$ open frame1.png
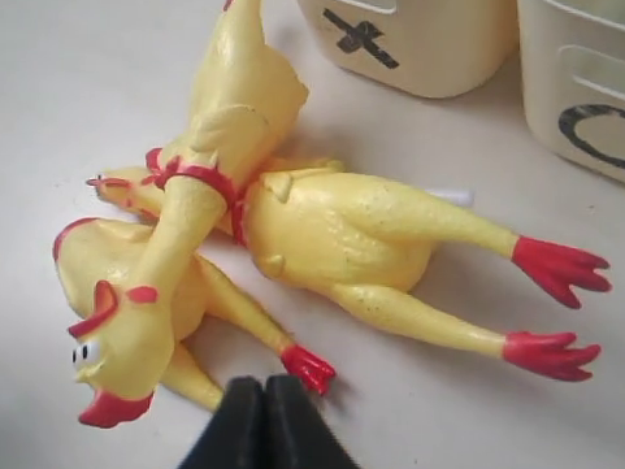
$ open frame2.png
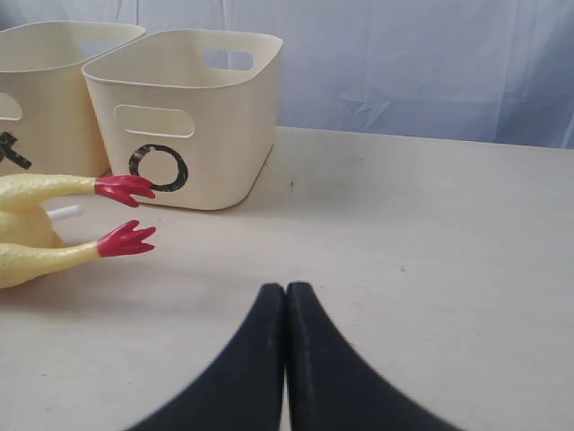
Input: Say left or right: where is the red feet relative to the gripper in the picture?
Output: left
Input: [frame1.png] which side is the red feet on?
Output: right
